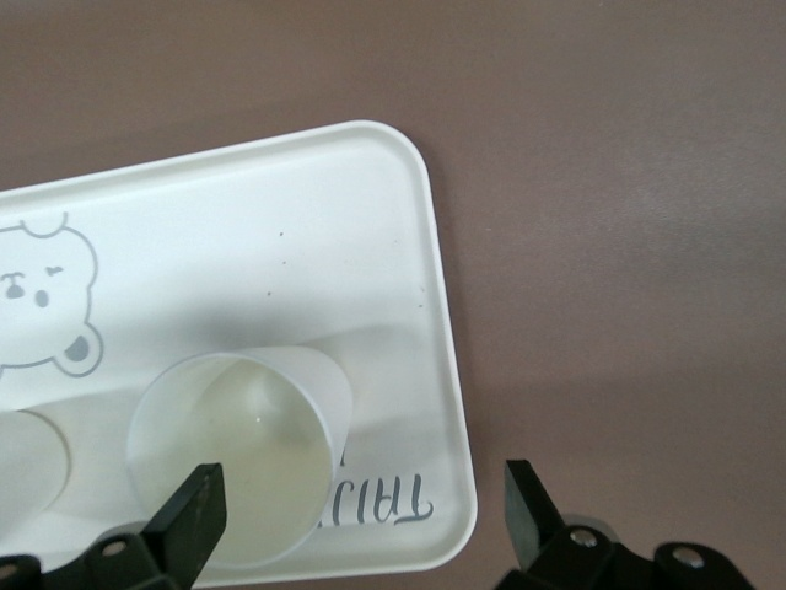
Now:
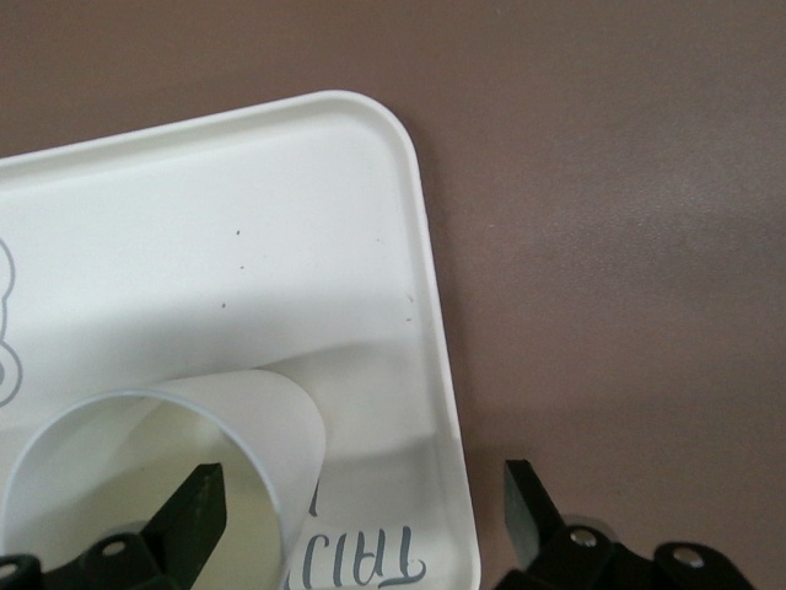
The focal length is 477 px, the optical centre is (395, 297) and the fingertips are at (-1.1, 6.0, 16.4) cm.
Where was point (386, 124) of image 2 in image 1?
[403, 148]
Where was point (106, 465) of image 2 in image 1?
[184, 421]
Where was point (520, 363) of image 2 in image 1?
[512, 343]
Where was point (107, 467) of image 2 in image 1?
[185, 422]
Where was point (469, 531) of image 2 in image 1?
[468, 478]
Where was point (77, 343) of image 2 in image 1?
[148, 324]
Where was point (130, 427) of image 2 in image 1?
[201, 390]
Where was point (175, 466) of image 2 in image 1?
[233, 421]
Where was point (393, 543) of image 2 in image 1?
[406, 488]
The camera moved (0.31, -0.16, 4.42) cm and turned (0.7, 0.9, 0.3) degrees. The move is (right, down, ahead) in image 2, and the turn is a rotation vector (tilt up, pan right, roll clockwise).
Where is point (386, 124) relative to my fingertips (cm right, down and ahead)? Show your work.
In image 1: (403, 148)
Lens distortion: small
Without the rotation = (403, 148) rotated by (-0.7, -0.9, -0.3) degrees = (395, 154)
Parallax in y = 154 − 124 = 30 px
Pixels from centre = 154 − 297 = -143 px
Depth = (focal length × move down − pixels from centre × move ahead) / parallax = (477 × (-0.16) − (-143) × 4.42) / 30 = (-76.32 − (-632.06)) / 30 = 555.74 / 30 = 18.5 cm
Right of the camera = (x − centre x) × depth / focal length = (386 − 395) × 18.5 / 477 = -0.3 cm
Down from the camera = (y − centre y) × depth / focal length = (124 − 297) × 18.5 / 477 = -6.7 cm
Offset = (right, down, depth) − fingertips = (-0.3, -6.7, 18.5) − (-1.1, 6.0, 16.4) = (0.8, -12.7, 2.1) cm
Would the fingertips close on that exact spot? no
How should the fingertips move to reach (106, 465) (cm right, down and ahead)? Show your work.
In image 1: (184, 421)
Lens distortion: small
Without the rotation = (184, 421) rotated by (-0.7, -0.9, -0.3) degrees = (175, 429)
Parallax in x = 175 − 106 = 69 px
Pixels from centre = 175 − 395 = -220 px
Depth = (focal length × move right − pixels from centre × move ahead) / parallax = (477 × 0.31 − (-220) × 4.42) / 69 = (147.87 − (-972.4)) / 69 = 1120.27 / 69 = 16.2 cm
Right of the camera ≈ -10.0 cm
Down from the camera ≈ 5.8 cm
Offset = (right, down, depth) − fingertips = (-10.0, 5.8, 16.2) − (-1.1, 6.0, 16.4) = (-8.9, -0.2, -0.2) cm
Would the fingertips close on that exact spot? no
